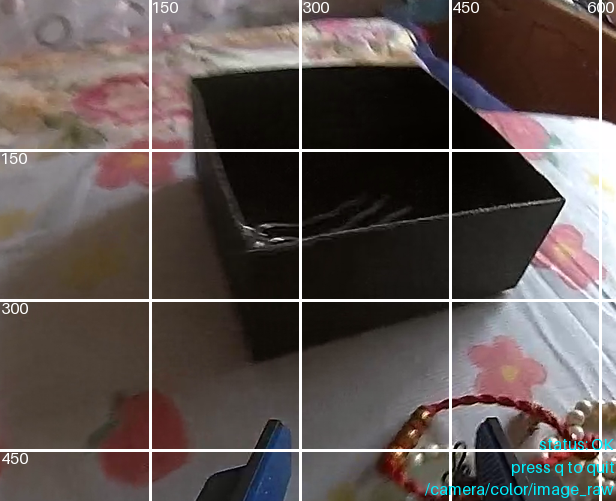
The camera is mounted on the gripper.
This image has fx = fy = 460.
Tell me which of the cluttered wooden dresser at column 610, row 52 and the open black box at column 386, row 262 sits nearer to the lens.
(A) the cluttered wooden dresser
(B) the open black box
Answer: B
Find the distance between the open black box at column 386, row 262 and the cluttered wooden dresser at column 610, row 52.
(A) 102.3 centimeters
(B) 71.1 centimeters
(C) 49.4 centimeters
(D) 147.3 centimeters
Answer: D
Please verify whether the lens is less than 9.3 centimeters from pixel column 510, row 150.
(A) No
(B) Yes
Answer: A
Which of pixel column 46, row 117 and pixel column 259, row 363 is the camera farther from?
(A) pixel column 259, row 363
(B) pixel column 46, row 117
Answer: B
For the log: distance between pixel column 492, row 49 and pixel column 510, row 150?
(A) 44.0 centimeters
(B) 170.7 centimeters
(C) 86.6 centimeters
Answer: B
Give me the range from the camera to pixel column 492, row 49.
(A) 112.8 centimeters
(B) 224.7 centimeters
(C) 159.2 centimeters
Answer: C
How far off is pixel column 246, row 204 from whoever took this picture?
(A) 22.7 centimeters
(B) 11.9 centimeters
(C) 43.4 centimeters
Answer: A
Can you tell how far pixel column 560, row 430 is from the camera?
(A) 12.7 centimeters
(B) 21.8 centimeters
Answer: A
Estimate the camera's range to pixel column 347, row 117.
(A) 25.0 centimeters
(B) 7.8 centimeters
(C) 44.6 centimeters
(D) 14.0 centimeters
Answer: A
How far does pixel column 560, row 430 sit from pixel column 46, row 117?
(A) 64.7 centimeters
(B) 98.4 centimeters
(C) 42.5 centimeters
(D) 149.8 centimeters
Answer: B
